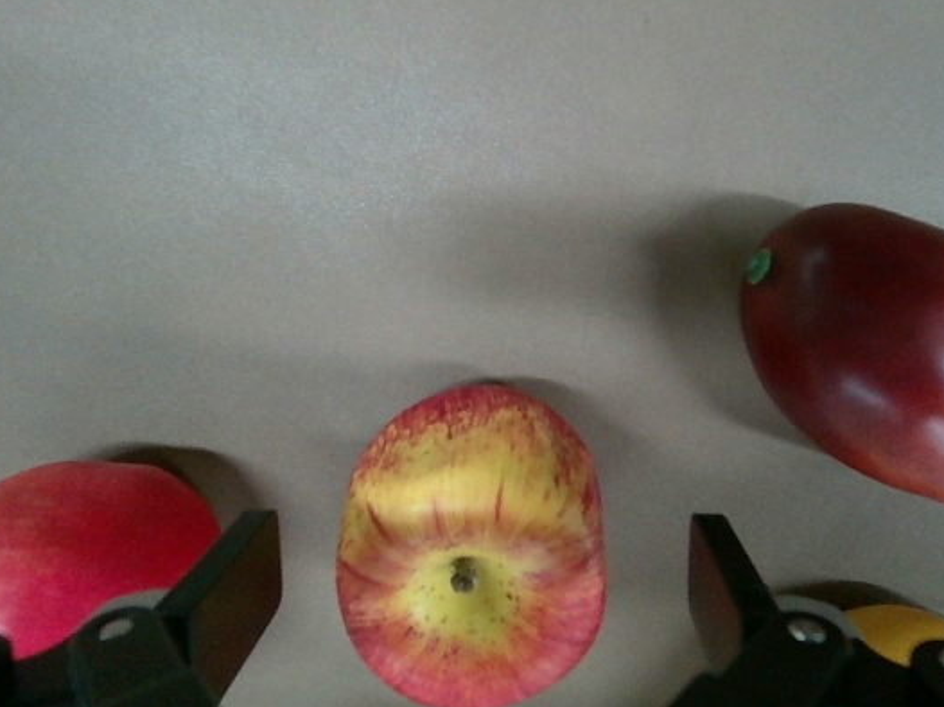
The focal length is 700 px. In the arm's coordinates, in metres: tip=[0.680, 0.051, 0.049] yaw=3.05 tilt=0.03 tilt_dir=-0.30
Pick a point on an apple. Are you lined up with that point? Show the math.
Apple: pixel (471, 566)
Where the gripper would land: (484, 552)
Error right in the picture ≈ -0.002 m
Error up in the picture ≈ 0.001 m
Picture right, in the arm's axes = (cos(yaw), sin(yaw)) = (cos(3.05), sin(3.05)) = (-0.996, 0.091)
Picture up, in the arm's axes = (-sin(yaw), cos(yaw)) = (-0.091, -0.996)
Move = error right × picture right + error up × picture up = -0.002 × (-0.996, 0.091) + 0.001 × (-0.091, -0.996) = (0.002, -0.001) m
New position = tip + move = (0.680, 0.051) + (0.002, -0.001) = (0.682, 0.050) m
Distance to move = √(0.002² + (-0.001)²) = 0.002 m
Lined up (within 0.02 m)? 0.002 < 0.02, so yes
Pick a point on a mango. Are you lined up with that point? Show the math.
Mango: pixel (926, 372)
Where the gripper would land: (484, 552)
Error right in the picture ≈ 0.099 m
Error up in the picture ≈ 0.043 m
Picture right, in the arm's axes = (cos(yaw), sin(yaw)) = (cos(3.05), sin(3.05)) = (-0.996, 0.091)
Picture up, in the arm's axes = (-sin(yaw), cos(yaw)) = (-0.091, -0.996)
Move = error right × picture right + error up × picture up = 0.099 × (-0.996, 0.091) + 0.043 × (-0.091, -0.996) = (-0.103, -0.034) m
New position = tip + move = (0.680, 0.051) + (-0.103, -0.034) = (0.577, 0.017) m
Distance to move = √((-0.103)² + (-0.034)²) = 0.108 m
Lined up (within 0.02 m)? 0.108 ≥ 0.02, so no
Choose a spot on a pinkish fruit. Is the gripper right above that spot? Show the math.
Pinkish fruit: pixel (56, 542)
Where the gripper would land: (484, 552)
Error right in the picture ≈ -0.102 m
Error up in the picture ≈ 0.004 m
Picture right, in the arm's axes = (cos(yaw), sin(yaw)) = (cos(3.05), sin(3.05)) = (-0.996, 0.091)
Picture up, in the arm's axes = (-sin(yaw), cos(yaw)) = (-0.091, -0.996)
Move = error right × picture right + error up × picture up = -0.102 × (-0.996, 0.091) + 0.004 × (-0.091, -0.996) = (0.101, -0.013) m
New position = tip + move = (0.680, 0.051) + (0.101, -0.013) = (0.781, 0.038) m
Distance to move = √(0.101² + (-0.013)²) = 0.102 m
Lined up (within 0.02 m)? 0.102 ≥ 0.02, so no
